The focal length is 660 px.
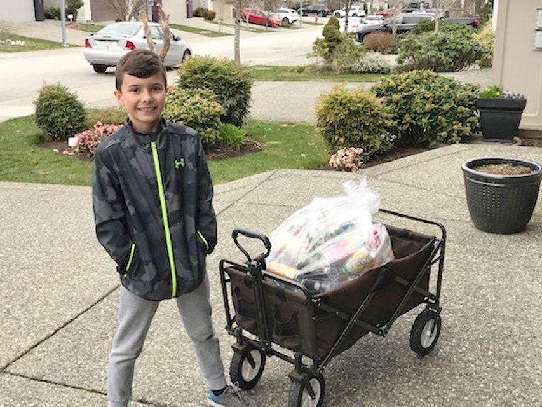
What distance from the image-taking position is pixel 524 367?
11.1 ft

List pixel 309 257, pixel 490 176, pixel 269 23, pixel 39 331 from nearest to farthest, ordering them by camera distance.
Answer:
1. pixel 309 257
2. pixel 39 331
3. pixel 490 176
4. pixel 269 23

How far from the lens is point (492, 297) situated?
13.7 feet

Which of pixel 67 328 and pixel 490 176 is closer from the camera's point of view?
pixel 67 328

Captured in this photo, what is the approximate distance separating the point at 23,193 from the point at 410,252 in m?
4.83

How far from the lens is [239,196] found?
21.6 feet

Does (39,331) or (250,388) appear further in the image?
(39,331)

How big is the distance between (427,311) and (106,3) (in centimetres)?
4587

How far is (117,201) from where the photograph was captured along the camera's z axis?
8.62ft

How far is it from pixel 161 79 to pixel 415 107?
19.2ft

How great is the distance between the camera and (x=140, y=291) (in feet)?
8.77

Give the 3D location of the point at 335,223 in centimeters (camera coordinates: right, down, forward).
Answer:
(30, 9, 307)

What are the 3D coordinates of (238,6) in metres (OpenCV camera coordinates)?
(-0.96, -5.83, 19.60)

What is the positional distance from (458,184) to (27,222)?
13.7 feet

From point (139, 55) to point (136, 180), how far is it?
50cm

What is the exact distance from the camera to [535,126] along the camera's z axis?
8.61m

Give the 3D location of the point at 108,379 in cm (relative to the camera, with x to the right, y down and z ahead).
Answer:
(-69, 75, 282)

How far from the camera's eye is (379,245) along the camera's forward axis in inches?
122

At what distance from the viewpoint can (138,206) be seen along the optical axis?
264 centimetres

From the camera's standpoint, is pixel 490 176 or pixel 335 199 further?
pixel 490 176

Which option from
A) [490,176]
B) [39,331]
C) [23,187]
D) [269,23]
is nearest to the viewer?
[39,331]

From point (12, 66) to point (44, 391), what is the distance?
69.2ft

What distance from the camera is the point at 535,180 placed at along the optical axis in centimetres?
512
